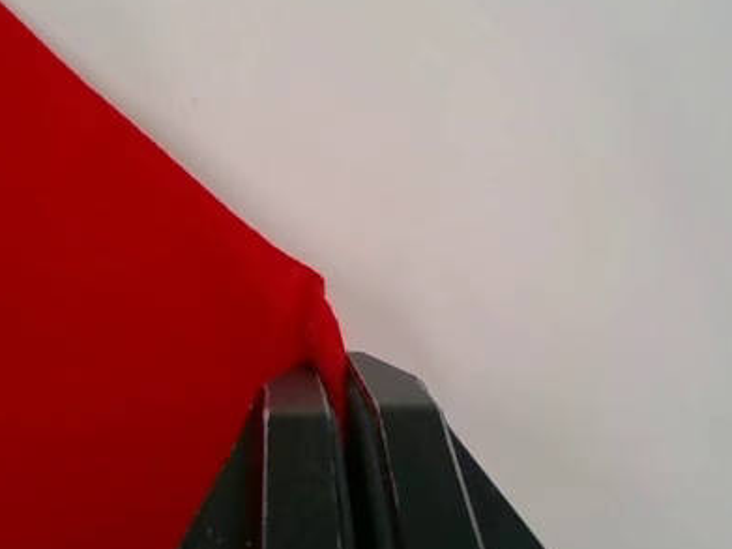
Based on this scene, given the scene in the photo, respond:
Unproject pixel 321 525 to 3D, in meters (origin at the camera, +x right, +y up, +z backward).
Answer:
(-0.004, -0.021, -0.061)

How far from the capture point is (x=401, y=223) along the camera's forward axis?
5.00 inches

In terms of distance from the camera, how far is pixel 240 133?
0.430 ft

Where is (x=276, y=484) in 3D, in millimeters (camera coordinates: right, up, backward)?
(-8, -19, -64)

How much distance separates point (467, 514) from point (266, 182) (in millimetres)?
78

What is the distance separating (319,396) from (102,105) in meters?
0.084

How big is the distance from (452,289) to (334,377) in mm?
41

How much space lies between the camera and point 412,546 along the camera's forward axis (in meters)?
0.060

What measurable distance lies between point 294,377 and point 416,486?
0.085 feet

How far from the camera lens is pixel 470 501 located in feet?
0.214

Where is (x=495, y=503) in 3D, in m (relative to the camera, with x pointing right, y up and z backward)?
(0.011, -0.020, -0.066)

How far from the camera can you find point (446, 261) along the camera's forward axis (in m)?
0.126

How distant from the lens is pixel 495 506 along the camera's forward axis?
6.6 cm

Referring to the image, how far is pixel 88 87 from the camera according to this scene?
13.6cm

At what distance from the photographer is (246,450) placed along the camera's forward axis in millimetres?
71

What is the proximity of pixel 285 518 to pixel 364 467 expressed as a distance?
0.038 ft

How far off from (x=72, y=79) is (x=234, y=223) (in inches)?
1.86

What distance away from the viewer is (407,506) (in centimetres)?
6.3
